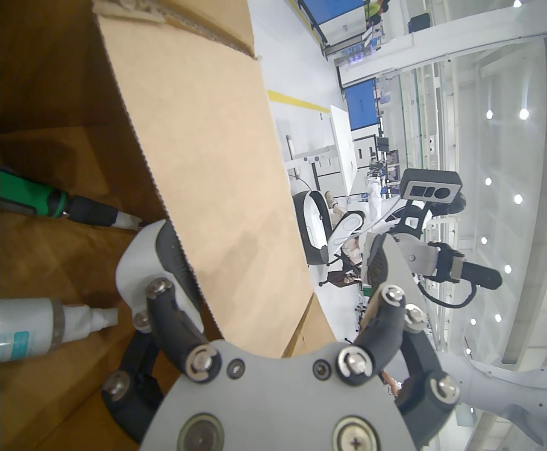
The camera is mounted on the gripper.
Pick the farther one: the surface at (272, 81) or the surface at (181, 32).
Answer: The surface at (272, 81)
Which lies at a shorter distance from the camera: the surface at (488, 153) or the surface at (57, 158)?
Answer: The surface at (57, 158)
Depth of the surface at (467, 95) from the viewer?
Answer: Approximately 4.40m
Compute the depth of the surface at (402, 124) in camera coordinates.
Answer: Approximately 5.32m
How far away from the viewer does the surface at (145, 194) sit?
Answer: Approximately 0.22m
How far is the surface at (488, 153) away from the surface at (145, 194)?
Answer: Approximately 7.04m
